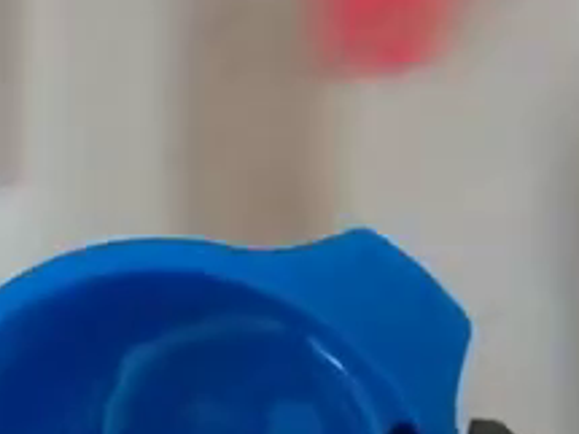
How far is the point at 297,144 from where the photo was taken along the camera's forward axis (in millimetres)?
230

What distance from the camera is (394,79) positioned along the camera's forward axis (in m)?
0.228

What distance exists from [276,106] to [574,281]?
0.290ft

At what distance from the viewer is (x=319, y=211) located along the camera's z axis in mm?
225

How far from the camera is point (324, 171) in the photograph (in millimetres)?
227

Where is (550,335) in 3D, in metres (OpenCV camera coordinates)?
(0.063, 0.029, 0.206)

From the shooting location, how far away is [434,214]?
21.9 centimetres

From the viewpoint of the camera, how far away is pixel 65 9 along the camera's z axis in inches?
9.85

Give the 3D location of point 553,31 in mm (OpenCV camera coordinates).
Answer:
(67, -46, 222)

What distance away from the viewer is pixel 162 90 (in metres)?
0.240

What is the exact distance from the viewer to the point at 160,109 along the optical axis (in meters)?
0.239

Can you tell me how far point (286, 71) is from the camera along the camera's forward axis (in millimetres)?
235

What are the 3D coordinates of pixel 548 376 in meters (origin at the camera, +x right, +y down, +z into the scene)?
(0.062, 0.038, 0.203)
